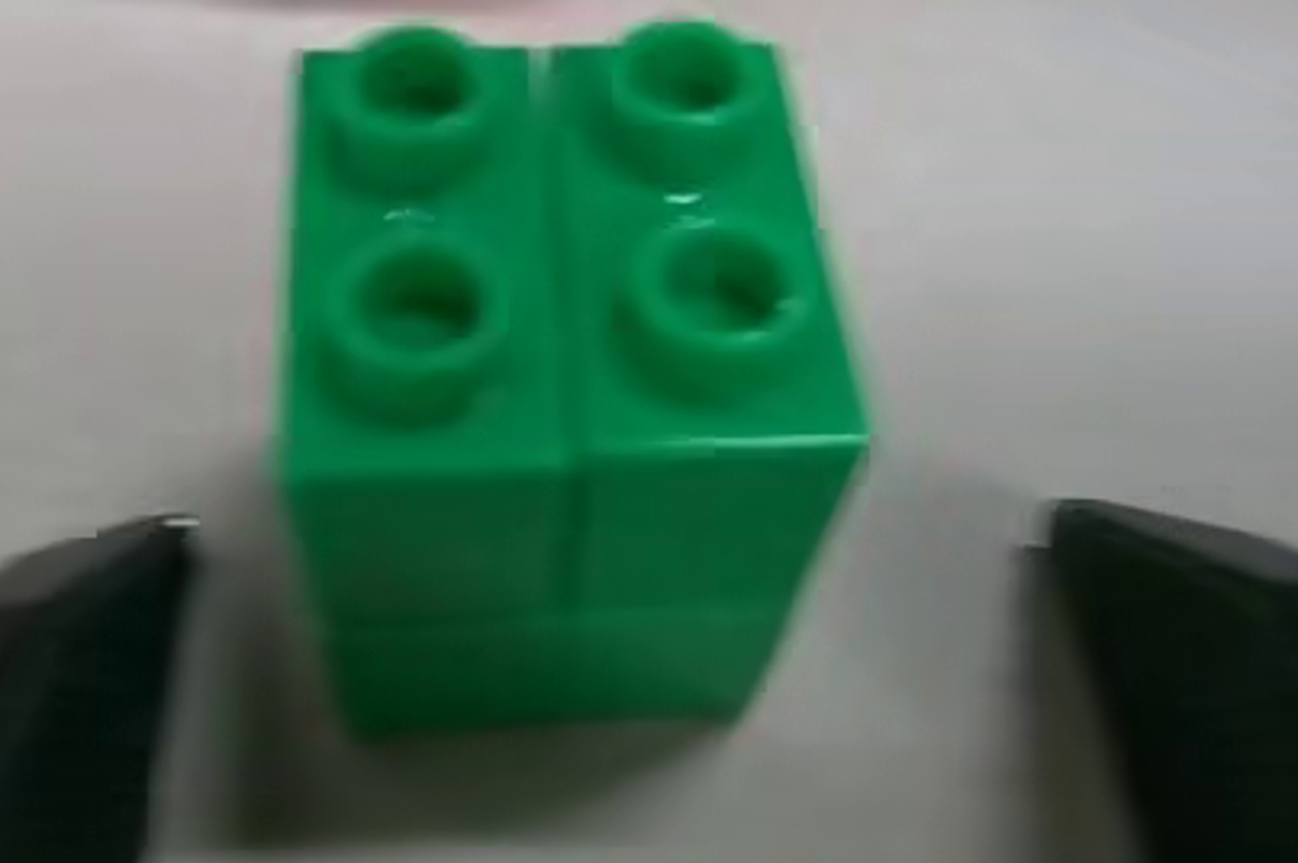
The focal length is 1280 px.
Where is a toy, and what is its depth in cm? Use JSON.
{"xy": [578, 420], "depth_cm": 6.9}
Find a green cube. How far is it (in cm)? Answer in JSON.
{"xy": [426, 445], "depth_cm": 6.9}
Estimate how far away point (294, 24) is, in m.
0.131
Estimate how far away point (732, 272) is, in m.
0.074
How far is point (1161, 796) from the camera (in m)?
0.085
